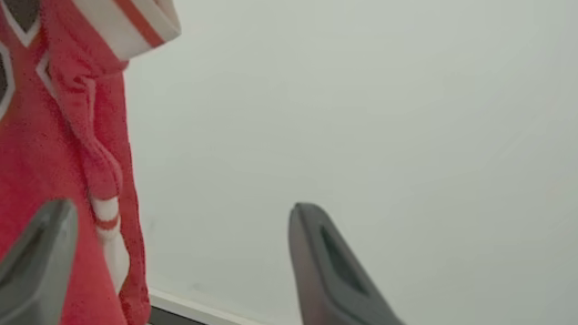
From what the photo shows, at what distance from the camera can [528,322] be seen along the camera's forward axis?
665 millimetres

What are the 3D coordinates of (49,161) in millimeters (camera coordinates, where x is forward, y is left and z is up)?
(155, 72, 1)

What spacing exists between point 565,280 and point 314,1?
0.41 meters

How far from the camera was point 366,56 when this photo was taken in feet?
2.05

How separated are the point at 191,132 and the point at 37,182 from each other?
22.99 inches

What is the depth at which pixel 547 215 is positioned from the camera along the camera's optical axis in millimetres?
619

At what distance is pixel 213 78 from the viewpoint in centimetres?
69.6

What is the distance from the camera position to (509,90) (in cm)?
59.1

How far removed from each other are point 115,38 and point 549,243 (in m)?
0.59

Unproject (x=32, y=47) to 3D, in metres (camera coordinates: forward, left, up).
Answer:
(0.145, 0.073, 0.033)

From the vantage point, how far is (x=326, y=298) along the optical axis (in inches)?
3.31

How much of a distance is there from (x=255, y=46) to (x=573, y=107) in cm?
33.6

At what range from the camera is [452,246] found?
664 mm

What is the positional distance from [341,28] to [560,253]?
337mm

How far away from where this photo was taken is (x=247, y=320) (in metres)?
0.81

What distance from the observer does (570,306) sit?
0.64 meters

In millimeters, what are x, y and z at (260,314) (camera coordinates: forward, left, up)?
(796, 44, -225)
